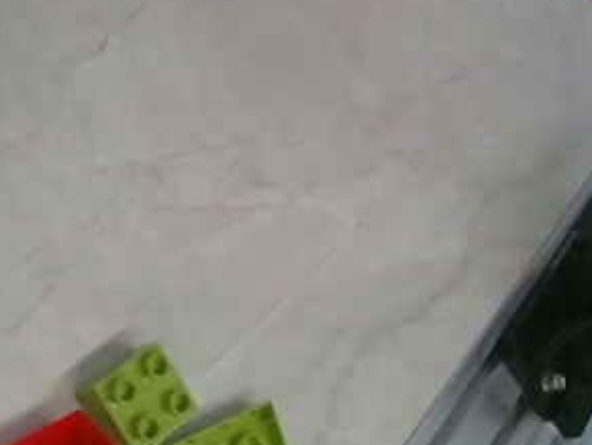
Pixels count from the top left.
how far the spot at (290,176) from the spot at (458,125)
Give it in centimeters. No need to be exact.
Best guess: 15 centimeters.

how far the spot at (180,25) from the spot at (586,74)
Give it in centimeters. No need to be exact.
Best guess: 36 centimeters.

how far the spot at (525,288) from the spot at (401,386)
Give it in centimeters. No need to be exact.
Best guess: 13 centimeters.

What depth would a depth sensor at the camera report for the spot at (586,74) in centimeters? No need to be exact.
About 62 centimeters from the camera.

